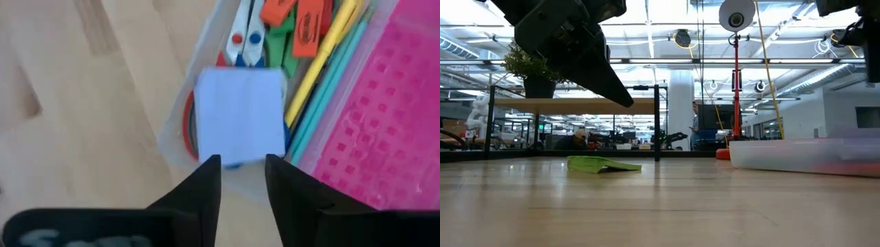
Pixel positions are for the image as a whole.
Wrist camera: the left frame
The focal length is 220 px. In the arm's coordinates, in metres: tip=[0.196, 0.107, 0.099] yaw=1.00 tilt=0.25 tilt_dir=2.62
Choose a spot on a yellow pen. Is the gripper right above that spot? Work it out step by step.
Yellow pen: at (323, 58)
Where the gripper would land: (235, 138)
Error right in the picture ≈ 0.078 m
Error up in the picture ≈ 0.067 m
Picture right, in the arm's axes = (cos(yaw), sin(yaw)) = (cos(1.00), sin(1.00)) = (0.540, 0.841)
Picture up, in the arm's axes = (-sin(yaw), cos(yaw)) = (-0.841, 0.540)
Move = error right · picture right + error up · picture up = 0.078 · (0.540, 0.841) + 0.067 · (-0.841, 0.540) = (-0.014, 0.102) m
Goal = tip + move = (0.196, 0.107) + (-0.014, 0.102) = (0.182, 0.209) m
Distance to move = √((-0.014)² + 0.102²) = 0.103 m
Lined up (within 0.02 m)? 0.103 ≥ 0.02, so no
